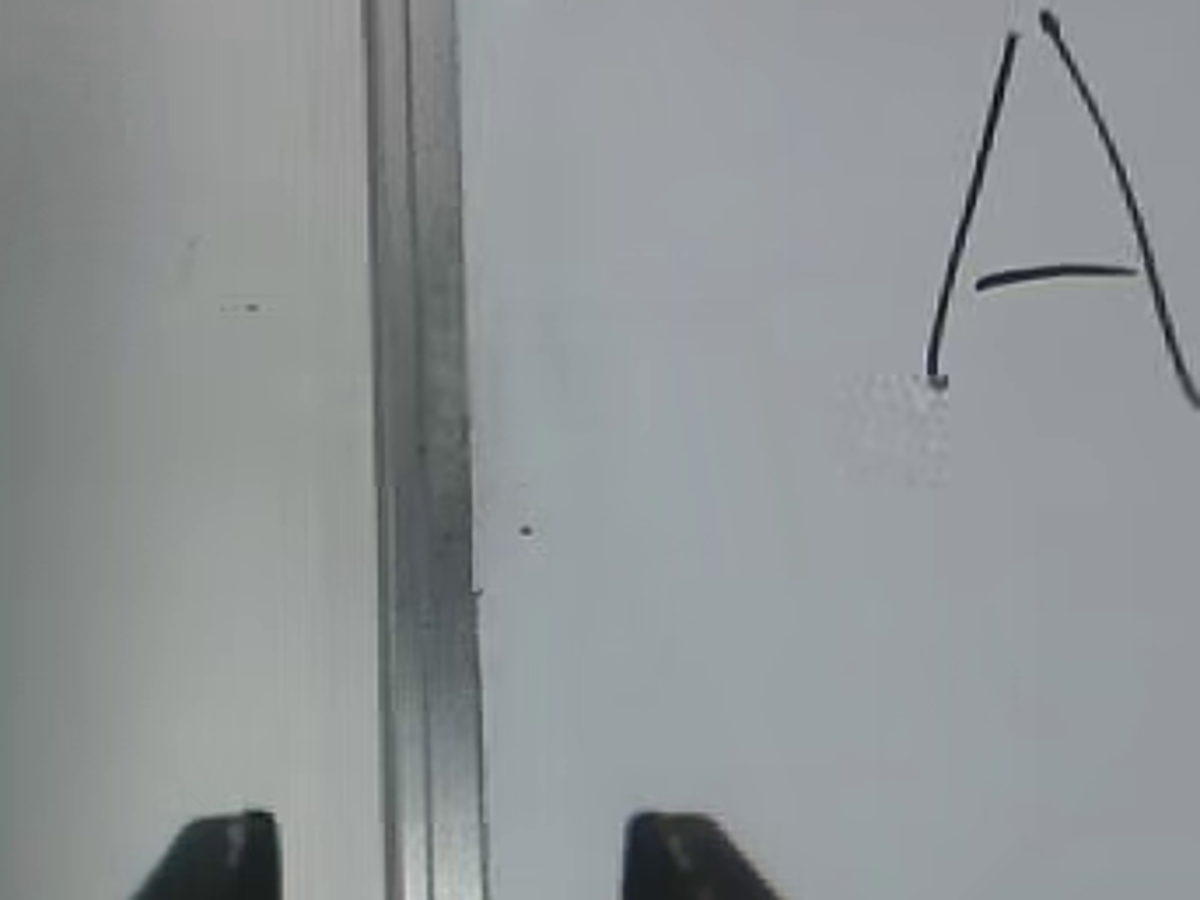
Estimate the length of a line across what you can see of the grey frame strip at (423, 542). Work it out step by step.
True size ≈ 1.8 cm
Edges: (381, 544), (469, 541)
Apparent size = √((469 - 381)² + (544 - 541)²) = 88 px
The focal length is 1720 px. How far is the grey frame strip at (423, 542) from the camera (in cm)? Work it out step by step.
Depth = focal length × true size / apparent size = 1720 × 1.8 / 88 = 35.2 cm
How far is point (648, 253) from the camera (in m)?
0.37
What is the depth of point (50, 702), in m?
0.35
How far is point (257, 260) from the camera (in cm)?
36.6
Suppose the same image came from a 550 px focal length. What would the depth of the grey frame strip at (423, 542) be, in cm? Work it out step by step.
Depth = focal length × true size / apparent size = 550 × 1.8 / 88 = 11.2 cm
